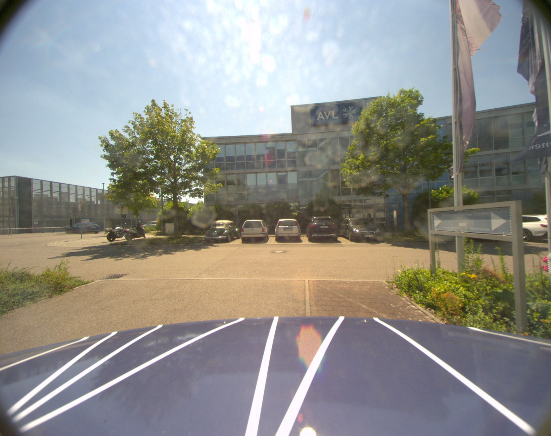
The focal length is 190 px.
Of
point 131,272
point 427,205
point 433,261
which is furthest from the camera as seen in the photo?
point 427,205

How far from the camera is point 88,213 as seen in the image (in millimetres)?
39641

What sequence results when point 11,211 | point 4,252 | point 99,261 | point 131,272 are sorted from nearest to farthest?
1. point 131,272
2. point 99,261
3. point 4,252
4. point 11,211

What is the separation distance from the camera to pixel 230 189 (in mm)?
22700

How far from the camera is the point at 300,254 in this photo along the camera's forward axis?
919 cm

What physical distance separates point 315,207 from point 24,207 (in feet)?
149

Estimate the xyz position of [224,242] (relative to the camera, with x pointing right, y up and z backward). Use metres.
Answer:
(-3.67, -1.54, -13.65)

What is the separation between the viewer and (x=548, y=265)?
4210mm

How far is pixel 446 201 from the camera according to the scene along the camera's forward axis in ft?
53.8

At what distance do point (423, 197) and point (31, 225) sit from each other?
5521cm

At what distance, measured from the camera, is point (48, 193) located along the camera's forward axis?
33.6 m

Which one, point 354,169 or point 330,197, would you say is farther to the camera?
point 330,197

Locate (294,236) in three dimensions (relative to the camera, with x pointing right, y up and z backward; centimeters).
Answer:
(114, -102, -1245)

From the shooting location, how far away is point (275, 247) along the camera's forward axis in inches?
439

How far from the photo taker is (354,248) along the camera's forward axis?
10.6 metres

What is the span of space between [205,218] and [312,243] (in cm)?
1156

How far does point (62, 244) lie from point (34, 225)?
100 feet

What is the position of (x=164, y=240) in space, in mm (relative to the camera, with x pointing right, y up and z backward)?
(-8040, -1477, -13830)

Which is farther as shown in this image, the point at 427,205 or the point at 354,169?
the point at 427,205

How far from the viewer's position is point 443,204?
1650cm

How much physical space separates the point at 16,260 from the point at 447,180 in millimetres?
31936

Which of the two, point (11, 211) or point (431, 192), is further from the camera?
point (11, 211)

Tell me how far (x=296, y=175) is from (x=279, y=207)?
19.9ft
